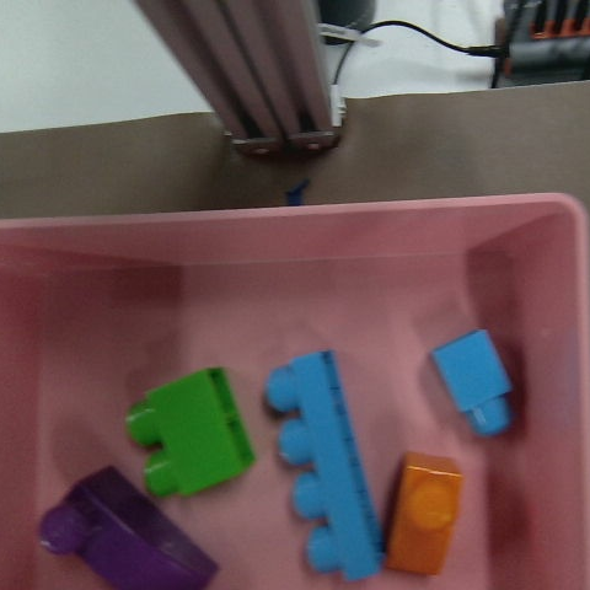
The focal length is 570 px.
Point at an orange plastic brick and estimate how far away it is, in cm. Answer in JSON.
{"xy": [425, 510], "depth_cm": 29.1}
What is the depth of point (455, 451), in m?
0.350
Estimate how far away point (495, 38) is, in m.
0.478
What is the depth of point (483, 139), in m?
0.366
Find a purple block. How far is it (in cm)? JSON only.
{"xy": [106, 523], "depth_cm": 30.0}
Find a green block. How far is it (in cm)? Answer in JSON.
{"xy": [191, 417], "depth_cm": 32.4}
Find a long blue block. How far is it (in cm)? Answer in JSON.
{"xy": [331, 492], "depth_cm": 31.9}
